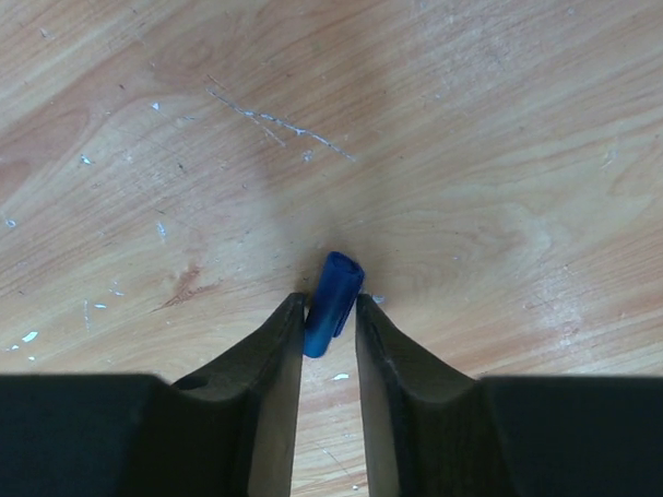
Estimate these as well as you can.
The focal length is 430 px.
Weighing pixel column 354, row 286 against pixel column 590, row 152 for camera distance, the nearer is pixel column 590, row 152.
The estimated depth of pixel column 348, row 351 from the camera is 0.165 metres.
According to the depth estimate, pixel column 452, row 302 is 0.149 metres from the camera.
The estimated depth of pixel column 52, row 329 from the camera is 0.165 metres.
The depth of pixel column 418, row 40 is 0.104 metres.
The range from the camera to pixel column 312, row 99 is 0.114 metres.
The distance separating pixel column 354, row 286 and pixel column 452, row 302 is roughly 0.037 metres.
